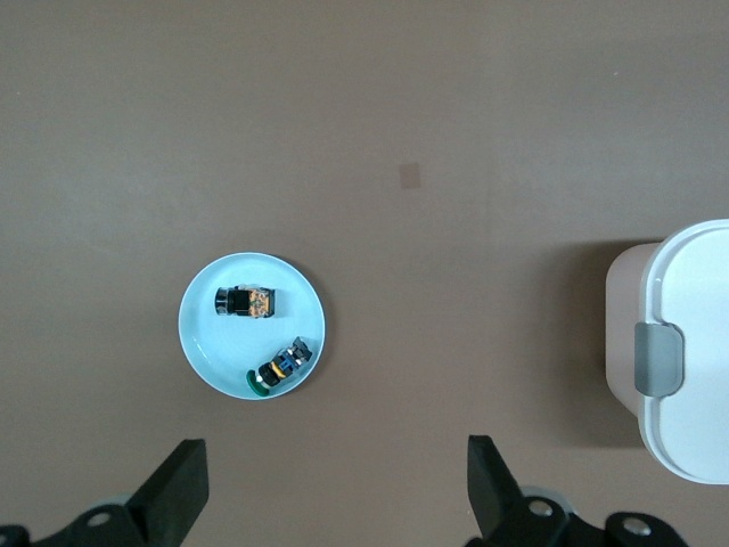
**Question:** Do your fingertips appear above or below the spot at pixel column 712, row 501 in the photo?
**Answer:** Above

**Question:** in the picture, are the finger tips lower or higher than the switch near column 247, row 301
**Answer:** Lower

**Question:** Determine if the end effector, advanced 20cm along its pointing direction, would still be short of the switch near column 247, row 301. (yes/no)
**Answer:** Yes

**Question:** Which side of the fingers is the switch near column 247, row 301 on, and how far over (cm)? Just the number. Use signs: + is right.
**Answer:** -14

